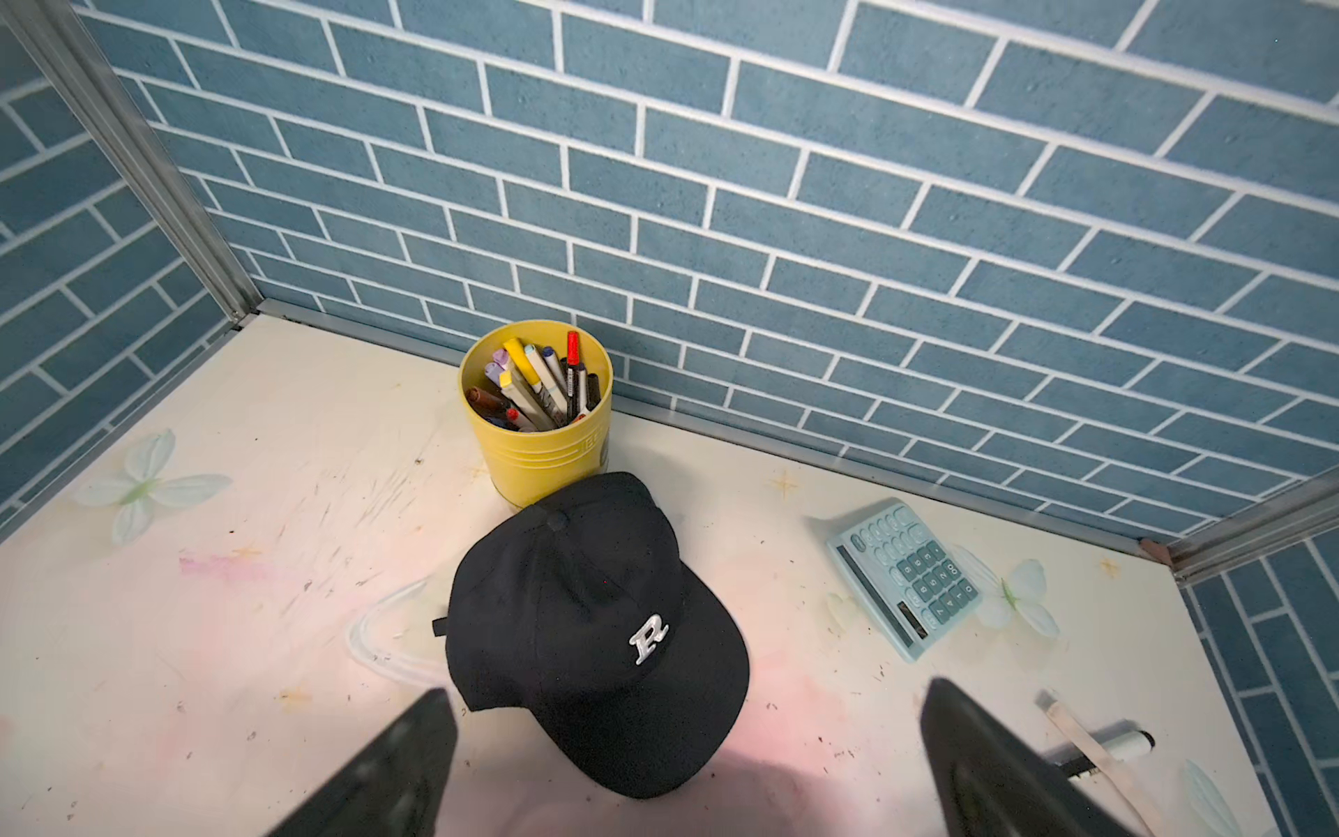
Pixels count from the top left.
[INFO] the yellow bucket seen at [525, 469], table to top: 15.4 centimeters
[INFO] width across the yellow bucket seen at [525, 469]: 12.2 centimeters
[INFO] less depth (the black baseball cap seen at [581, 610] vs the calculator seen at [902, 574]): the black baseball cap
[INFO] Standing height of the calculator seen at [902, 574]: 3.5 centimeters
